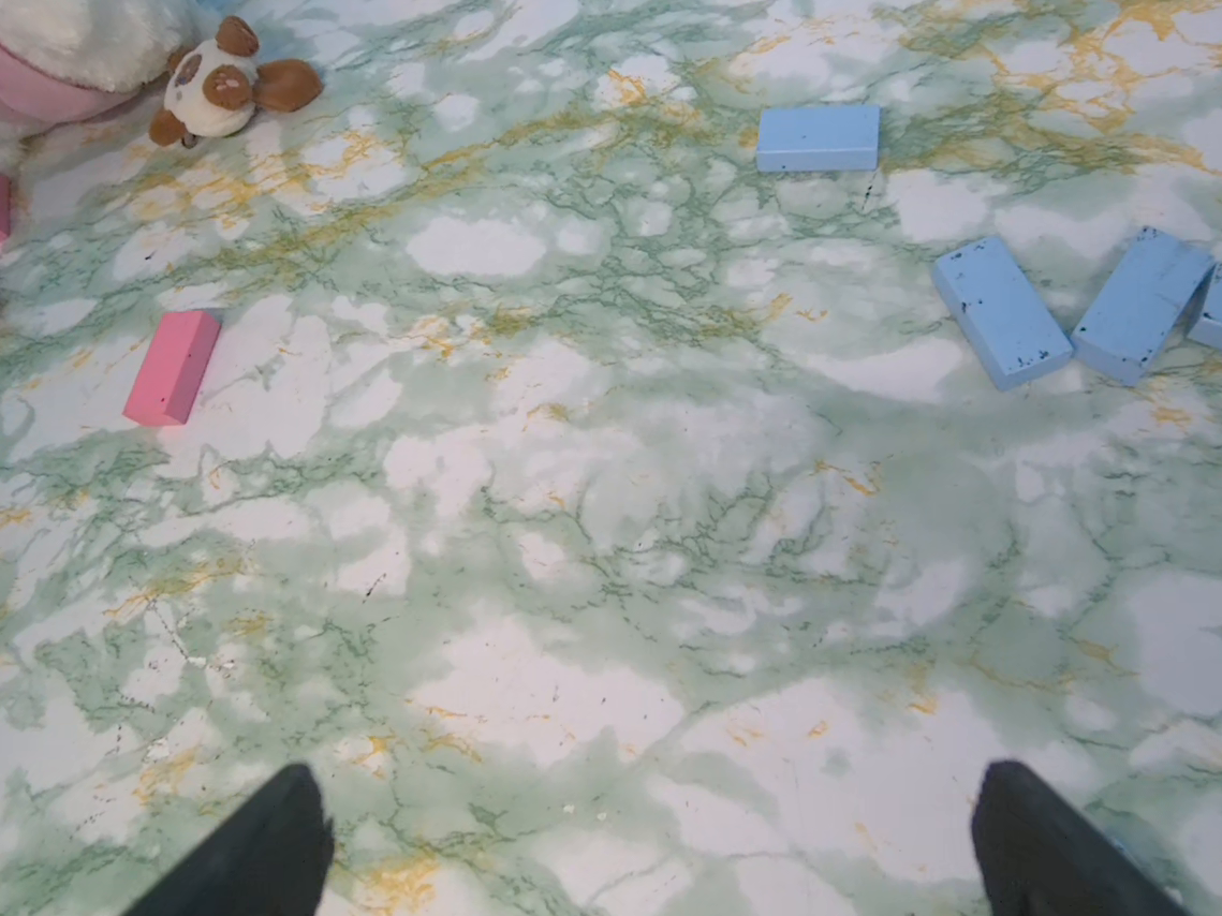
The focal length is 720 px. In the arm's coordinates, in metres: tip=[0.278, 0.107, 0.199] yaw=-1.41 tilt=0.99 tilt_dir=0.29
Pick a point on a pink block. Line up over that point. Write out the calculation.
Pink block: at (174, 369)
Where the gripper would land: (735, 819)
Offset right in the image ≈ -0.291 m
Offset up in the image ≈ 0.195 m
Image right, in the arm's axes = (cos(yaw), sin(yaw)) = (cos(-1.41), sin(-1.41)) = (0.160, -0.987)
Image up, in the arm's axes = (-sin(yaw), cos(yaw)) = (0.987, 0.160)
Move = offset right * image right + offset up * image up = -0.291 * (0.160, -0.987) + 0.195 * (0.987, 0.160) = (0.146, 0.318) m
New position = tip + move = (0.278, 0.107) + (0.146, 0.318) = (0.424, 0.425) m
Distance to move = sqrt(0.146^2 + 0.318^2) = 0.350 m
Lined up already (within 0.02 m)? 0.350 >= 0.02, so no
